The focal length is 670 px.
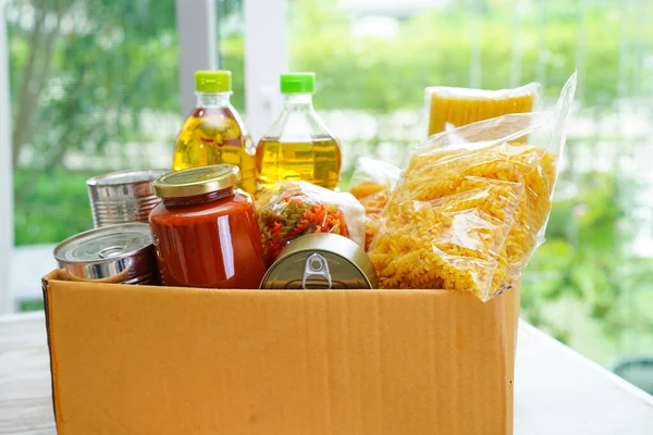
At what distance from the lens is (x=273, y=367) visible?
22.4 inches

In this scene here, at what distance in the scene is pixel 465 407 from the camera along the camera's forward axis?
1.89ft

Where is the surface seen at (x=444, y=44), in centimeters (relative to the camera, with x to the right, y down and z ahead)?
(45, -66, 256)

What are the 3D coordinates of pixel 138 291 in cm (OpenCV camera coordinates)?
(-16, 6, 57)

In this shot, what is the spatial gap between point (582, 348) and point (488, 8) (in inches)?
51.6

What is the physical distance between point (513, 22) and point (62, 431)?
2258mm

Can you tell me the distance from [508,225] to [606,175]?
79.1 inches

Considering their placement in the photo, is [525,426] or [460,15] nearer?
[525,426]

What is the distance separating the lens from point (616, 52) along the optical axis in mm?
2377

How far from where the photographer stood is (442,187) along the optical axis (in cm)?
64

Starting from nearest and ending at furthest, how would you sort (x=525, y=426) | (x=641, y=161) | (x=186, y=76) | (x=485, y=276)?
1. (x=485, y=276)
2. (x=525, y=426)
3. (x=186, y=76)
4. (x=641, y=161)

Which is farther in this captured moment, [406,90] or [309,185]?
[406,90]

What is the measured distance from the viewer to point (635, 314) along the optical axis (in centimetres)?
241

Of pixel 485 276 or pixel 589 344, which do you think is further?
pixel 589 344

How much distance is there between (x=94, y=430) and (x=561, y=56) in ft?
7.37

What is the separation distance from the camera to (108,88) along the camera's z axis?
6.19ft

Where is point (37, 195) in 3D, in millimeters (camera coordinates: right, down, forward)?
(-860, -66, 1996)

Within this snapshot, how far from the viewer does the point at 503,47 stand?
2500 mm

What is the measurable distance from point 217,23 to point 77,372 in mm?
1216

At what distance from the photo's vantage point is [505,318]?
0.56 m

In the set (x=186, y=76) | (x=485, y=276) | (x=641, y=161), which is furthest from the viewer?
(x=641, y=161)

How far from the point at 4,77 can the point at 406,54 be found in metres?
1.47

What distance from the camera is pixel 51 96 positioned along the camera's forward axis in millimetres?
1911
